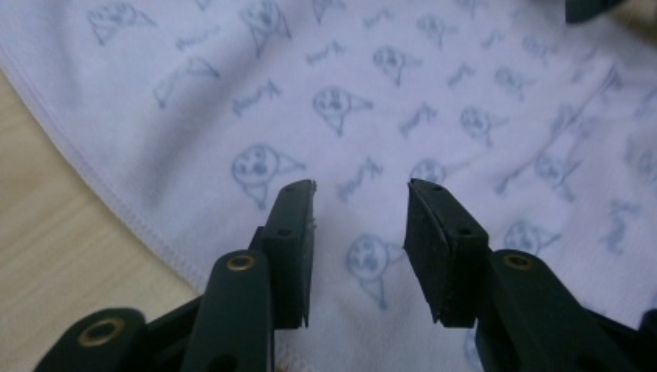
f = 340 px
the point at 282,315 depth from viewpoint: 7.4 centimeters
the point at 501,89 camera range: 21.2 centimeters
the point at 580,250 or the point at 53,158 nearer camera: The point at 53,158
the point at 340,158 distance to camera: 15.5 centimeters
depth of the point at 56,247: 11.4 centimeters
